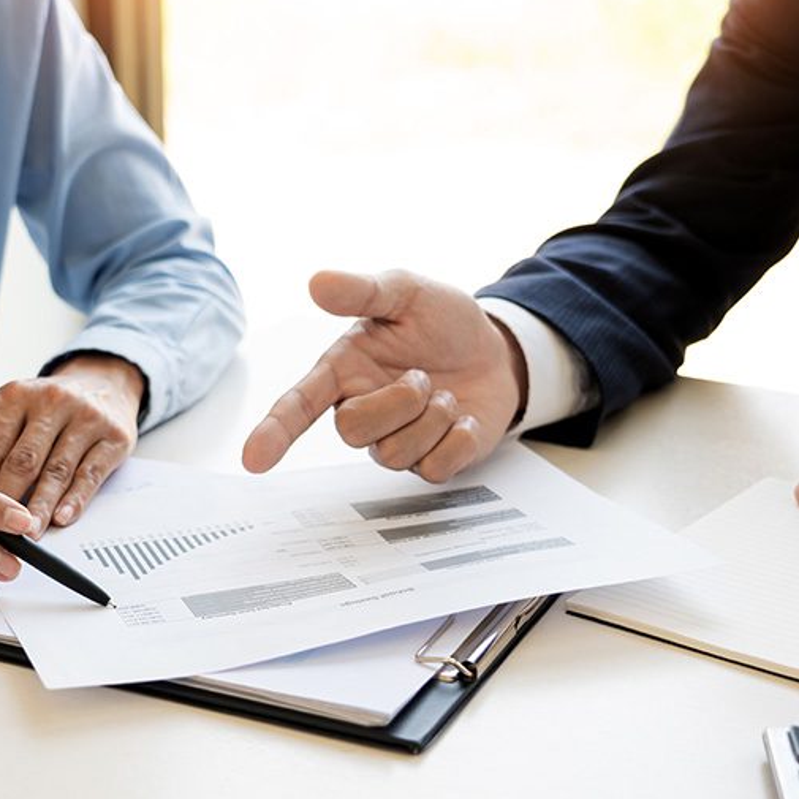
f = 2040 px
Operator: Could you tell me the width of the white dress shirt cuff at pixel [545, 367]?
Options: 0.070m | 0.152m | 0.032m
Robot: 0.070m
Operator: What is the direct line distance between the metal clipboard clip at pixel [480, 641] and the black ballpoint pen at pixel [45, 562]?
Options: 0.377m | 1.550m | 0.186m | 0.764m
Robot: 0.186m
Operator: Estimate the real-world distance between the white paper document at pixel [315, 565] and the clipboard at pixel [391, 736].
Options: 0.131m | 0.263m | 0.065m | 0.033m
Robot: 0.131m
